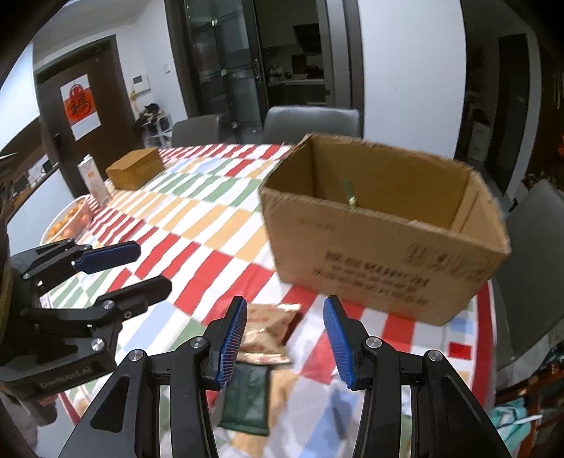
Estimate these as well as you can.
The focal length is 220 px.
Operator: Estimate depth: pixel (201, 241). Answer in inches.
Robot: 14.6 in
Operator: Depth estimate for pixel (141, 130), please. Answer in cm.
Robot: 166.1 cm
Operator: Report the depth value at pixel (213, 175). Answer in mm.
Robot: 558 mm
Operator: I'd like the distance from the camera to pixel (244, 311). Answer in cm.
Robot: 11.3 cm
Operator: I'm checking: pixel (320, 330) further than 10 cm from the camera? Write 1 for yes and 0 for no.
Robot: 1
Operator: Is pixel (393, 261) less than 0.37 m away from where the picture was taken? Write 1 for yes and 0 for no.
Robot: 1
